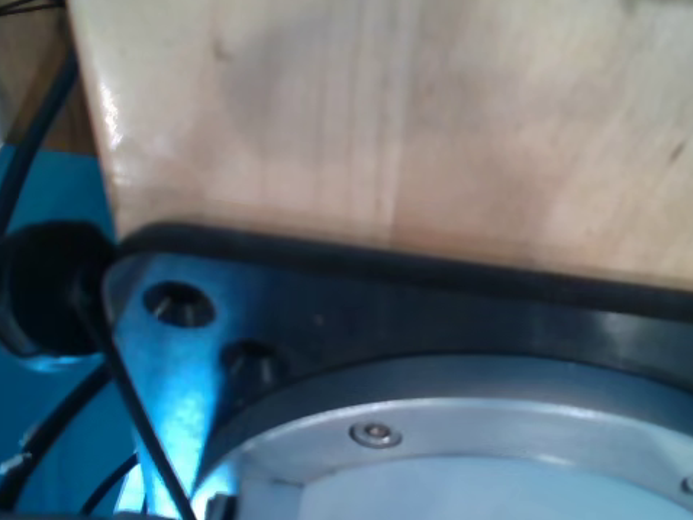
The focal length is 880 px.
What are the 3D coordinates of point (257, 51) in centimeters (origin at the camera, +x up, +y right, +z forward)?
(2.8, -1.2, 11.7)

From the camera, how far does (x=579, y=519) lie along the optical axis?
5.24 inches

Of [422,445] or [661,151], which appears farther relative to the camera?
[422,445]

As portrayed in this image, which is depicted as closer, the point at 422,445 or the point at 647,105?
the point at 647,105

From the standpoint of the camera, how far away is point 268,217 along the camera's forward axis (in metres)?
0.138

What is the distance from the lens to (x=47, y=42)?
101.9 centimetres

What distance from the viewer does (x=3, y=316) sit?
150mm

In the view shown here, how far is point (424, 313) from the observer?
0.451 feet

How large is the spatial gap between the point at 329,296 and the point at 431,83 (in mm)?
39

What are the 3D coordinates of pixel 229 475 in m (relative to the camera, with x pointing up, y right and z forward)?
(-0.038, -0.021, 0.155)

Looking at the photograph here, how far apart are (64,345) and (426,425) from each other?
0.211 feet

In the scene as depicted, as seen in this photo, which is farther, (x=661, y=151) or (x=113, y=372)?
(x=113, y=372)

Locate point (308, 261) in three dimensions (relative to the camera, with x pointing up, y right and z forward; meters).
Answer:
(0.000, -0.006, 0.137)

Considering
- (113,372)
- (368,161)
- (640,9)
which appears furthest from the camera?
(113,372)

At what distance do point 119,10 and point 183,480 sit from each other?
0.297 ft

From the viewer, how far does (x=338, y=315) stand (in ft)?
0.463

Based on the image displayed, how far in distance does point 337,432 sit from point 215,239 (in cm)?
3.7

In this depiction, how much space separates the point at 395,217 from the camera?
13.4 cm

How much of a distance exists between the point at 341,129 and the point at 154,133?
1.10 inches

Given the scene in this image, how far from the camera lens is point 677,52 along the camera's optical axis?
0.109m

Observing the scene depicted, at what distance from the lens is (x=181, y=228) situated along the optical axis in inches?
5.56

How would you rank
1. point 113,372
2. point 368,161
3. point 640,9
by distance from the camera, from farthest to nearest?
1. point 113,372
2. point 368,161
3. point 640,9

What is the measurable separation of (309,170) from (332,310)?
24 mm
